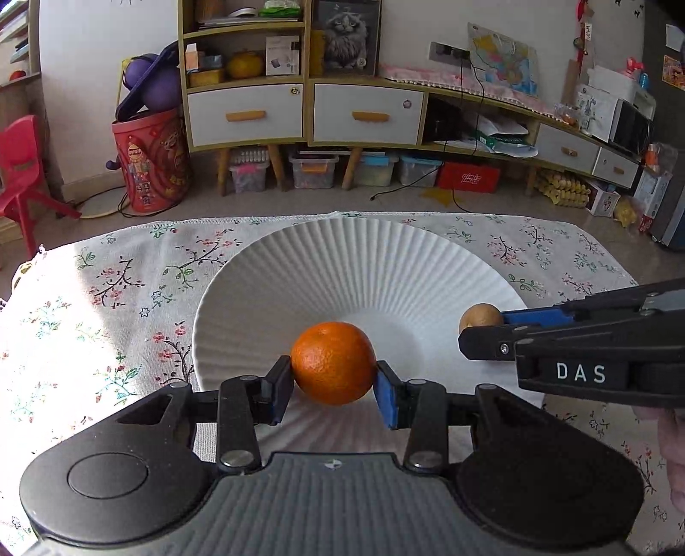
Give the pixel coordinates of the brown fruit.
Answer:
(480, 317)

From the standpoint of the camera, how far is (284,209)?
1.011m

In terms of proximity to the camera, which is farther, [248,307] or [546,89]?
[546,89]

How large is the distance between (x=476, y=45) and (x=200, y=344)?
4.841ft

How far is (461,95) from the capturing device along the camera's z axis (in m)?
0.888

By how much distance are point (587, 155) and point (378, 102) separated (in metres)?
1.101

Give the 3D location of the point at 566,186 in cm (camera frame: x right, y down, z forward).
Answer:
(113.2, -51.7, 118.0)

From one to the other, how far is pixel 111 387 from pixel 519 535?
0.732 feet

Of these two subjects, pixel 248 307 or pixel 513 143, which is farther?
pixel 513 143

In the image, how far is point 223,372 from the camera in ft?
0.491

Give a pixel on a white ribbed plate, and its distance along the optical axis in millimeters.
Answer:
(343,265), 240 millimeters

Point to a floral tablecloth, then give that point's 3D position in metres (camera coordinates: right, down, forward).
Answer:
(129, 278), at (-0.180, -0.012, 0.241)

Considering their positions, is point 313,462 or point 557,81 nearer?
point 313,462

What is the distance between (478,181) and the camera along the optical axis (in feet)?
3.834

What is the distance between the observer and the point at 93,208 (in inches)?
39.45

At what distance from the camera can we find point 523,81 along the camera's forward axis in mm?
1025

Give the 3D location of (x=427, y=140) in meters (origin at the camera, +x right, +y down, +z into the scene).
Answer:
(0.339, -0.544, 1.013)

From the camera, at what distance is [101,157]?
103.5 cm

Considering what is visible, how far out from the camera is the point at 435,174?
114.3cm

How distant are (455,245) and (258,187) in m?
0.970
